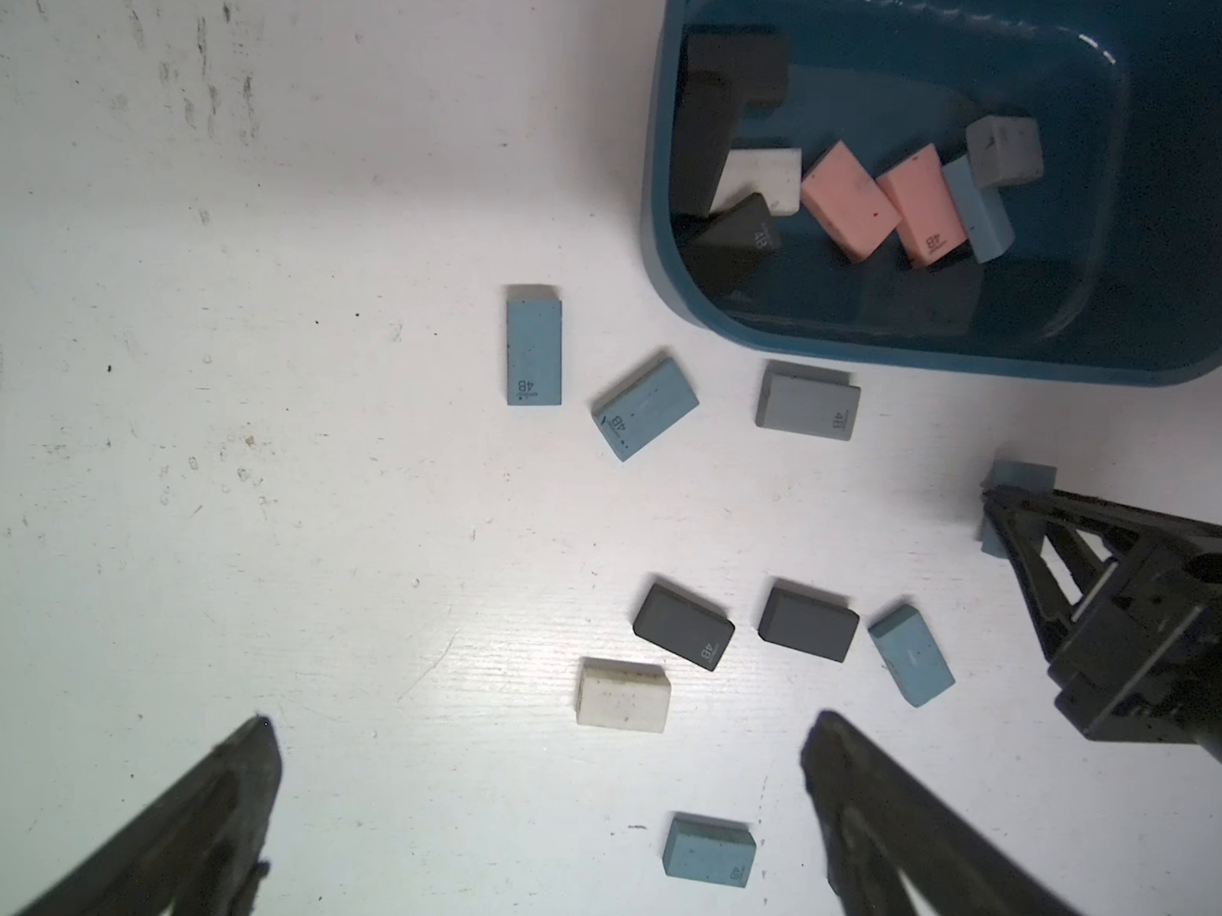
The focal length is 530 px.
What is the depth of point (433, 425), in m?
0.248
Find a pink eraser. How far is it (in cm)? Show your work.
Pixel: (845, 201)
Opposite edges: (815, 163), (881, 243)
Span in the image = √((881 - 815)² + (243 - 163)²) = 104 px
True span ≈ 4.5 cm
Depth = focal length · true span / span in the image = 530 · 4.5 / 104 = 22.9 cm
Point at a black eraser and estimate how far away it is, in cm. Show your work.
Pixel: (677, 624)
Opposite edges: (642, 606), (725, 647)
Span in the image = √((725 - 642)² + (647 - 606)²) = 93 px
True span ≈ 4.6 cm
Depth = focal length · true span / span in the image = 530 · 4.6 / 93 = 26.2 cm
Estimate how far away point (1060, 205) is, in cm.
25.2
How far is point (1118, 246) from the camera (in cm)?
24.4
